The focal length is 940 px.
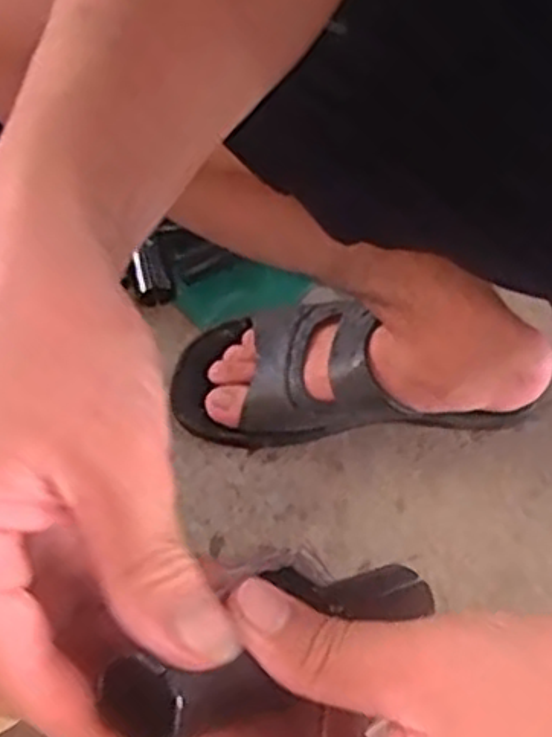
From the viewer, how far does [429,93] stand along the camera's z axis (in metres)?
0.511

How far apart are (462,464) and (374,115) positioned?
0.313 m

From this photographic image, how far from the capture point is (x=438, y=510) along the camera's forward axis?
0.712m

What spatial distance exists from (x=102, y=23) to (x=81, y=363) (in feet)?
0.372

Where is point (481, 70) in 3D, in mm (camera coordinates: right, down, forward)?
(106, -151, 504)

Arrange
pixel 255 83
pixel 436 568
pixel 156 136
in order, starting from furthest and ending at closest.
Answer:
pixel 436 568 > pixel 255 83 > pixel 156 136

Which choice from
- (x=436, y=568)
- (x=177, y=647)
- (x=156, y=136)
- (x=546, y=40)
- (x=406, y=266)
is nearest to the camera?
(x=177, y=647)

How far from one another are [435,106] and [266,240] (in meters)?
0.114

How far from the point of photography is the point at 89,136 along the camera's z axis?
285 mm

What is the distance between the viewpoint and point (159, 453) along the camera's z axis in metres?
0.253

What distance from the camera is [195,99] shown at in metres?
0.328

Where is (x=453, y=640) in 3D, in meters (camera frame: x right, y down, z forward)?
(0.048, 0.073, 0.243)

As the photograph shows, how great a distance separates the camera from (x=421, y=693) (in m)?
0.237

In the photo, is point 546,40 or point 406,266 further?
point 406,266

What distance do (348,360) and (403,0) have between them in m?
0.259

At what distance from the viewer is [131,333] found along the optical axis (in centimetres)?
26.0

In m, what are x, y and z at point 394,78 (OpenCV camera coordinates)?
(0.062, -0.149, 0.511)

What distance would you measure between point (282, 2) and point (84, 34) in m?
0.087

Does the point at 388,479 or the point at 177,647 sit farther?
the point at 388,479

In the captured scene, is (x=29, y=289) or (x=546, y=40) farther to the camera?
(x=546, y=40)

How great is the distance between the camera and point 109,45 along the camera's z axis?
11.72 inches

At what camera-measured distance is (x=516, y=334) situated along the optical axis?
64.8 cm

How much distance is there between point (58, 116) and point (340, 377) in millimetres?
431
